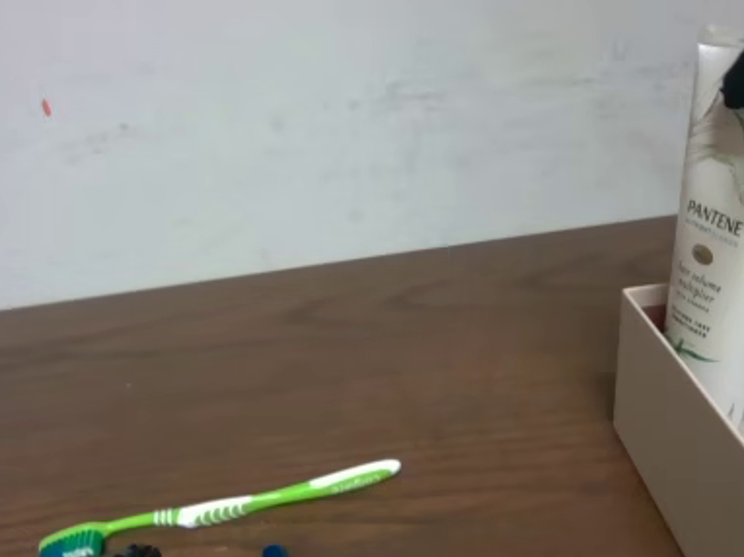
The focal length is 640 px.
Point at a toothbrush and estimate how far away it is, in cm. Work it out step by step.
Pixel: (73, 544)
Edges: (39, 555), (391, 459)
Size in the image = sqrt((391 - 39)^2 + (555 - 459)^2) = 365 px
True size: about 18.0 cm
Depth = focal length * true size / size in the image = 640 * 18.0 / 365 = 31.6 cm
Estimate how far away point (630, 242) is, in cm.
59.9
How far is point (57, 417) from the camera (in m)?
0.424
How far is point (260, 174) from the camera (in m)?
0.557
